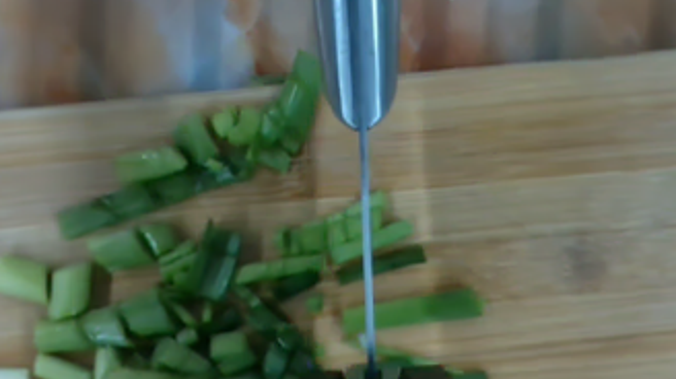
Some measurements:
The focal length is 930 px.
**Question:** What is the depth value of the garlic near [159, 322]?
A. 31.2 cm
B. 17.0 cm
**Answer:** A

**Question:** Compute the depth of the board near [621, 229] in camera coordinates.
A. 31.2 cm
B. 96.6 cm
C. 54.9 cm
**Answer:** A

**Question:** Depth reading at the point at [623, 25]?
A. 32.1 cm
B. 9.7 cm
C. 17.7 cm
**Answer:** A

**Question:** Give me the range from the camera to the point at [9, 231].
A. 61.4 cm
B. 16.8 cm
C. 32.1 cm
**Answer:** C

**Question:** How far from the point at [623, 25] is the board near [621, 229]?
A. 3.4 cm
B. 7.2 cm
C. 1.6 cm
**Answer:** B

